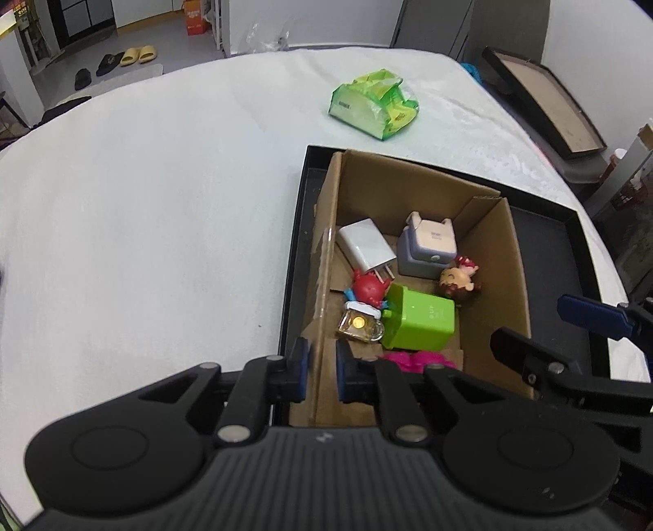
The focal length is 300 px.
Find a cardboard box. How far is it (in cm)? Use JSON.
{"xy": [408, 180], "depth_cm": 23.2}
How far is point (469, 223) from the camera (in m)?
0.263
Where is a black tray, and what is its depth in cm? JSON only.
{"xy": [571, 254], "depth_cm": 33.9}
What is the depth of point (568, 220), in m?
0.349
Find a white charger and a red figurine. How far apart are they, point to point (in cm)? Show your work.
White charger: pixel (365, 245), depth: about 26.0 cm
Red figurine: pixel (367, 287), depth: about 24.5 cm
Difference in the image plane: about 3.6 cm
Depth difference = 26.0 - 24.5 = 1.5 cm
Distance = sqrt(difference in the image plane^2 + depth difference^2) = sqrt(3.6^2 + 1.5^2) = 3.9 cm
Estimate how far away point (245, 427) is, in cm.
6.1
